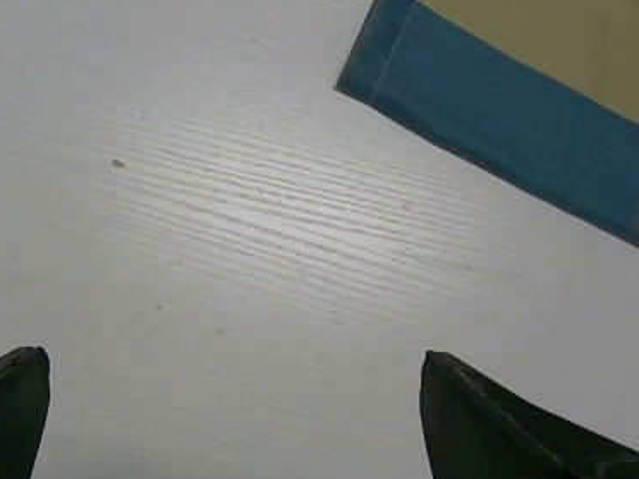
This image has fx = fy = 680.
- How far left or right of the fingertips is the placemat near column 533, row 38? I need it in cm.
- Looks like 16.2 cm right.
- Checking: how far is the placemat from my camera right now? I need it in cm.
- Close to 38.1 cm.
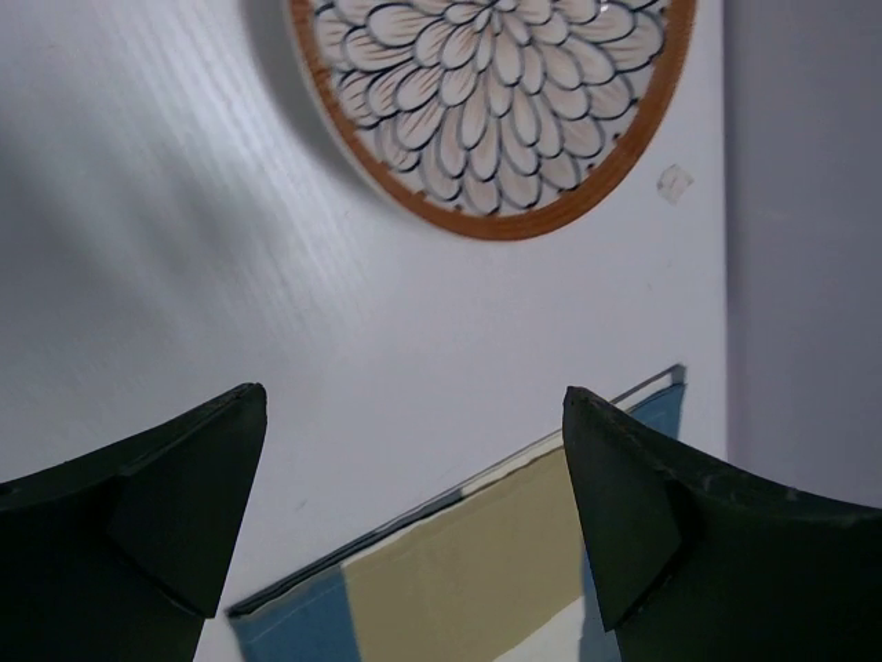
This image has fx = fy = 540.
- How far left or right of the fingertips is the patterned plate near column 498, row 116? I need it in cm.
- Looks like 3.7 cm right.
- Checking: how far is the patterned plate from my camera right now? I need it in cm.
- Close to 26.4 cm.
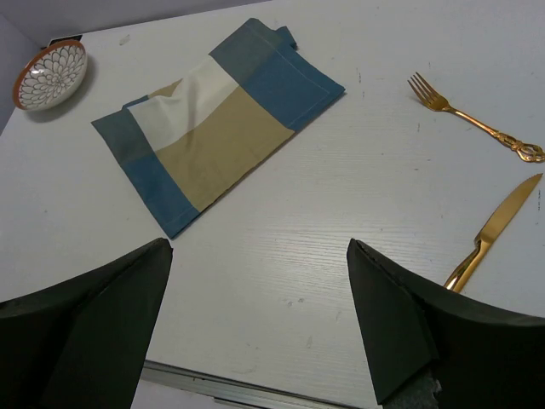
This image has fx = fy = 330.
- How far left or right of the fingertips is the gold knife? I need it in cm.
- Looks like 29.1 cm right.
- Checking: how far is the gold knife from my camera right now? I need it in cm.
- Close to 39.8 cm.
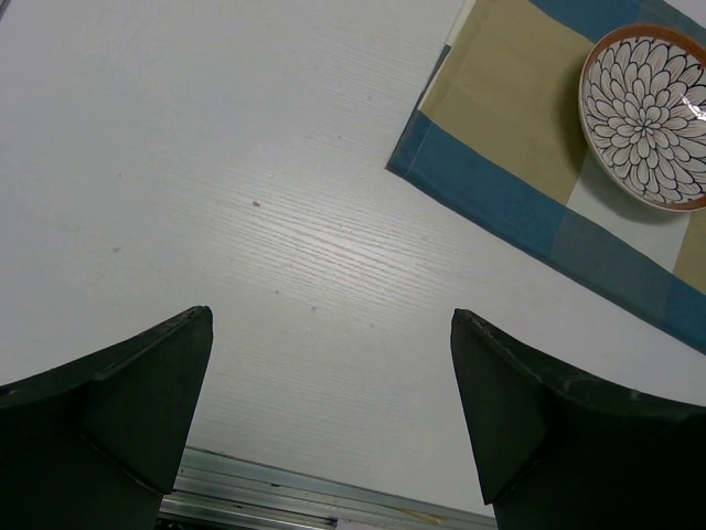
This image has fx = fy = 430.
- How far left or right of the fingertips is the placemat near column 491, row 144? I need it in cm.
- Looks like 15.0 cm right.
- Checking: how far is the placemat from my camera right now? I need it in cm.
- Close to 43.2 cm.
